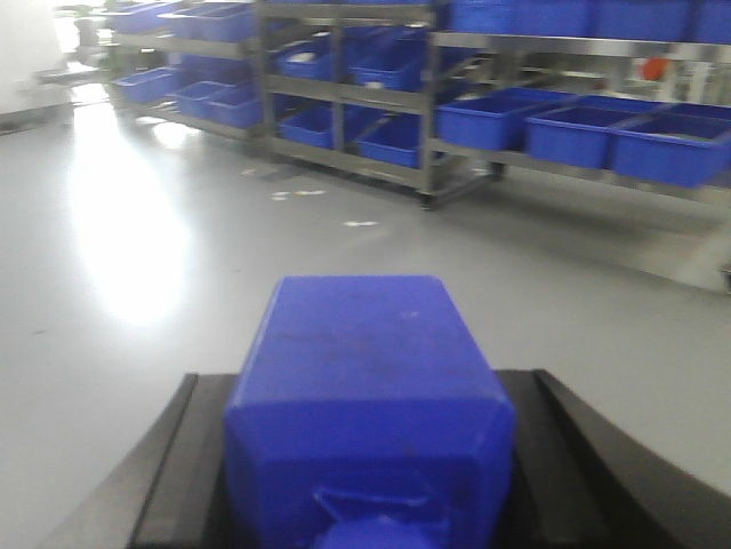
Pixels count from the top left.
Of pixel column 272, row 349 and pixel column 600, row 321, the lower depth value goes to pixel column 272, row 349.
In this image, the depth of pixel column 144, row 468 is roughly 0.09 m.
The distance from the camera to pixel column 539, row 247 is 2.48 m.
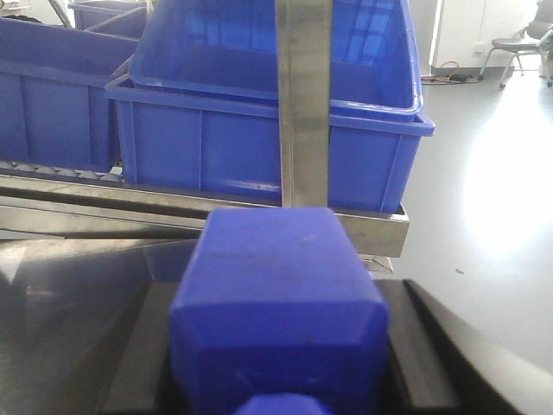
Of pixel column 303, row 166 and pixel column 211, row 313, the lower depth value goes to pixel column 211, row 313.
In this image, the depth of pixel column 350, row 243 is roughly 0.12 m.
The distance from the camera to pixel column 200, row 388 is 0.09 m.
